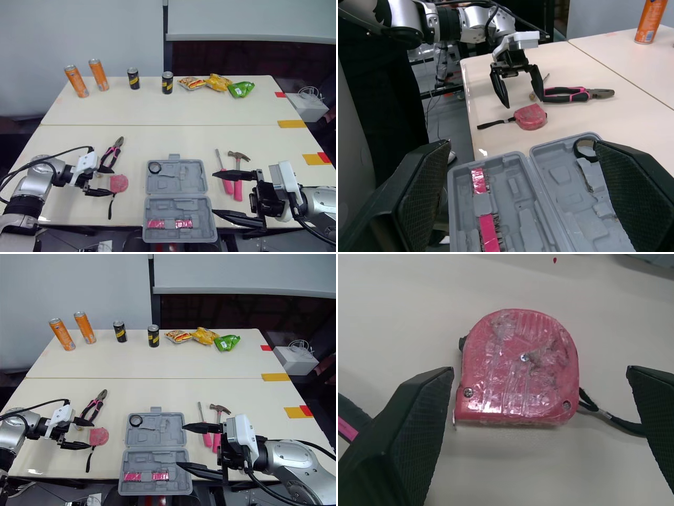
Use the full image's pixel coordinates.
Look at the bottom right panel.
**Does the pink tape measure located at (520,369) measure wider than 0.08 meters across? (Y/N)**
N

